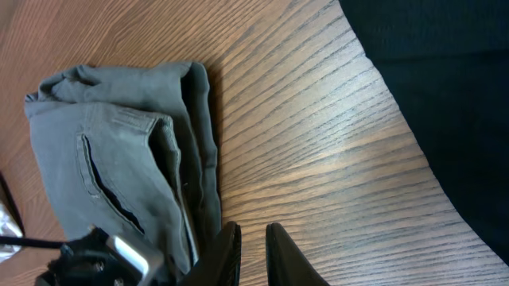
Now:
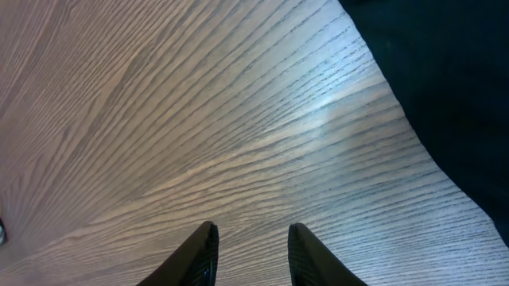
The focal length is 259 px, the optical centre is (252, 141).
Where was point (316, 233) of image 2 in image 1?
[334, 271]
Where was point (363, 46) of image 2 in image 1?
[390, 98]
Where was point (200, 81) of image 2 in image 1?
[231, 115]
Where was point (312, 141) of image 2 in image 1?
[336, 181]
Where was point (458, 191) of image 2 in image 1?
[483, 244]
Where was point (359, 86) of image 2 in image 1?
[385, 134]
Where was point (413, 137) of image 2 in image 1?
[437, 187]
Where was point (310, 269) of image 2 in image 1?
on the gripper
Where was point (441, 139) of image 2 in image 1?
[465, 192]
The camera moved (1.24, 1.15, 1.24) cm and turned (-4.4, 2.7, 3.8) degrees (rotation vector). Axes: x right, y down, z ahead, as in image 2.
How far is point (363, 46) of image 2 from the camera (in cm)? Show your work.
Match in image 1: (390, 98)
Lens distortion: small
Without the rotation = (390, 98) rotated by (4.4, -2.7, -3.8) degrees = (373, 70)
Parallax in y = 70 - 46 = 24 px
Pixels from centre = 70 - 141 = -71 px
Depth = (focal length * move down - pixels from centre * move ahead) / parallax = (259 * 1.15 - (-71) * 1.24) / 24 = (297.85 - (-88.04)) / 24 = 385.89 / 24 = 16.1 cm
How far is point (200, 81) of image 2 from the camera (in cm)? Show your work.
Match in image 1: (231, 115)
Lens distortion: small
Without the rotation = (231, 115) rotated by (4.4, -2.7, -3.8) degrees = (216, 96)
Parallax in x = 216 - 200 = 16 px
Pixels from centre = 216 - 252 = -36 px
Depth = (focal length * move right - pixels from centre * move ahead) / parallax = (259 * 1.24 - (-36) * 1.24) / 16 = (321.16 - (-44.64)) / 16 = 365.8 / 16 = 22.9 cm
